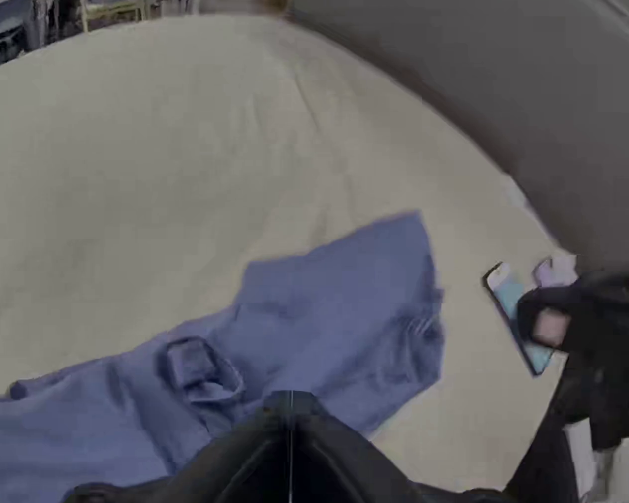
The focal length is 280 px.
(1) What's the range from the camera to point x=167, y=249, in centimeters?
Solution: 24.6 centimeters
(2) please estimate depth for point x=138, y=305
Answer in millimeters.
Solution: 208 millimeters
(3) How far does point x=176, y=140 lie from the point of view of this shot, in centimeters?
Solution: 33.9 centimeters
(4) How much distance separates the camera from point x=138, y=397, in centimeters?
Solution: 16.7 centimeters
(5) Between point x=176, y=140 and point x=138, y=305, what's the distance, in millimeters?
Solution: 241 millimeters
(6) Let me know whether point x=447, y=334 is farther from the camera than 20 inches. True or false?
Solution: false
